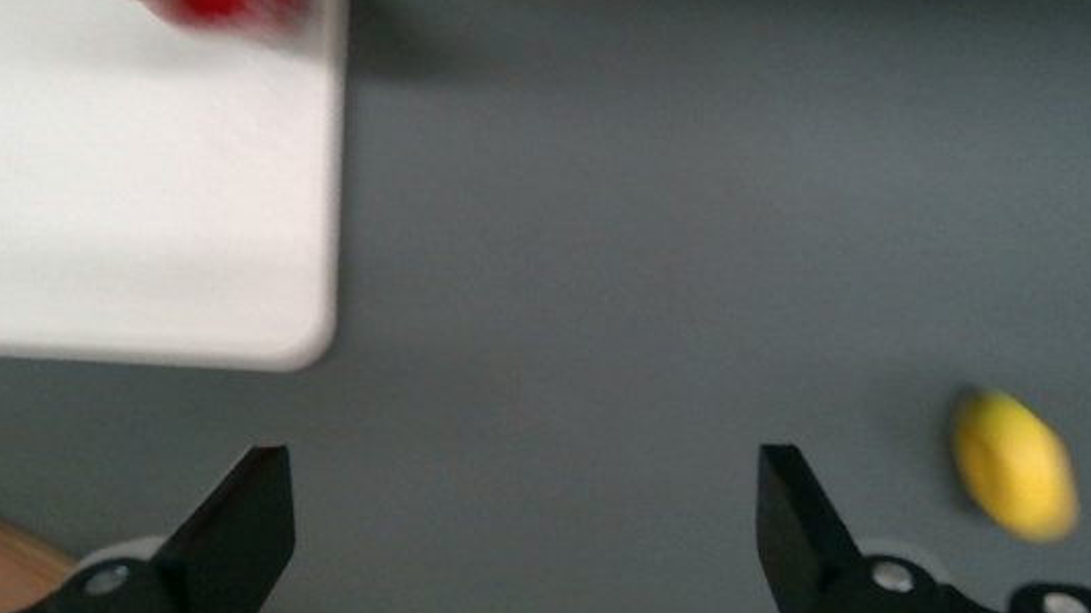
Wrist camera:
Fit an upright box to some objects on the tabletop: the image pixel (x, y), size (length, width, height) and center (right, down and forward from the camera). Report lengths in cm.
yellow lemon: [1007, 460]; [8.7, 5.0, 6.5]; [28.6, 9.7, 50.6] cm

